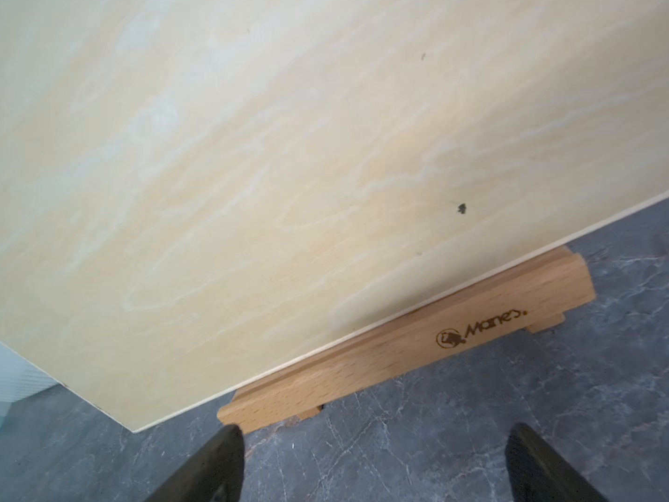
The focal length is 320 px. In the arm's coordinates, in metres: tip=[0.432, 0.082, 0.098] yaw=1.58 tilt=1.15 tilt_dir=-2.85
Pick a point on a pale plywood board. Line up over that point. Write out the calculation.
Pale plywood board: pixel (208, 169)
Spot straight below the gripper: (477, 474)
Gap right in the picture ≈ -0.049 m
Gap up in the picture ≈ 0.093 m
Picture right, in the arm's axes = (cos(yaw), sin(yaw)) = (cos(1.58), sin(1.58)) = (-0.009, 1.000)
Picture up, in the arm's axes = (-sin(yaw), cos(yaw)) = (-1.000, -0.009)
Move = gap right * picture right + gap up * picture up = -0.049 * (-0.009, 1.000) + 0.093 * (-1.000, -0.009) = (-0.093, -0.050) m
Target = tip + move = (0.432, 0.082) + (-0.093, -0.050) = (0.339, 0.032) m
Length of the move = sqrt((-0.093)^2 + (-0.050)^2) = 0.106 m
Lined up before moving (within 0.02 m)? 0.106 >= 0.02, so no
